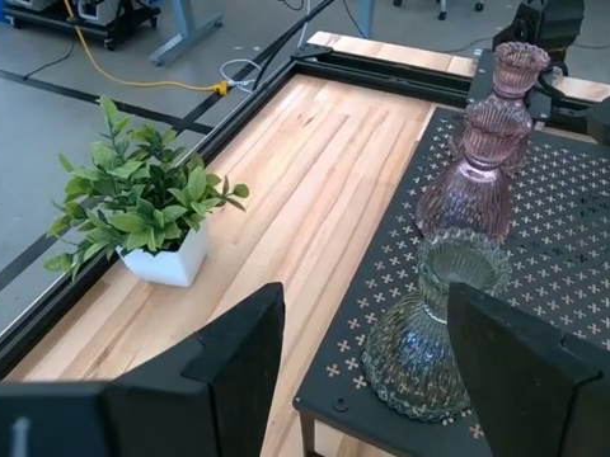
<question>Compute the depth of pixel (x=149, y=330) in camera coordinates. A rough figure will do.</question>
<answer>The photo places pixel (x=149, y=330) at a depth of 41cm.</answer>
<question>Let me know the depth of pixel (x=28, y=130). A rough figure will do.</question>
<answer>The camera sees pixel (x=28, y=130) at a depth of 229cm.</answer>
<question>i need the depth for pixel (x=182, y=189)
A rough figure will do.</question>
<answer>In this image, the depth of pixel (x=182, y=189) is roughly 37cm.</answer>
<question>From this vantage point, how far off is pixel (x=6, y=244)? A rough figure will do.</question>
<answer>In this image, the depth of pixel (x=6, y=244) is roughly 174cm.</answer>
